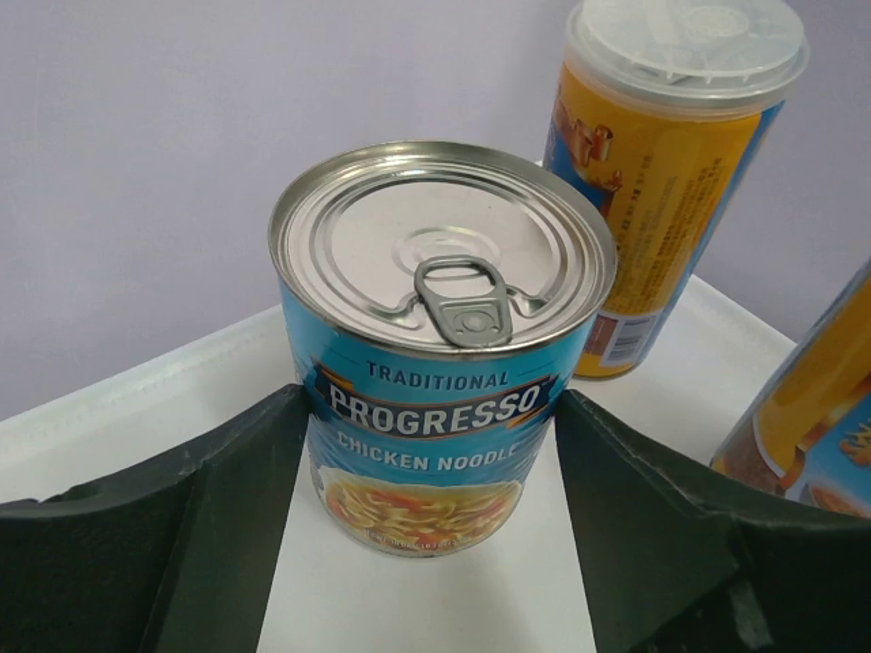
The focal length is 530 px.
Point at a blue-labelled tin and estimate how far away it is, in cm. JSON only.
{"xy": [445, 271], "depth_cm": 12.6}
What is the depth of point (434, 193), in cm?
14.5
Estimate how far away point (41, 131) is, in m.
0.265
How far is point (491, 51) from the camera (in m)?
0.427
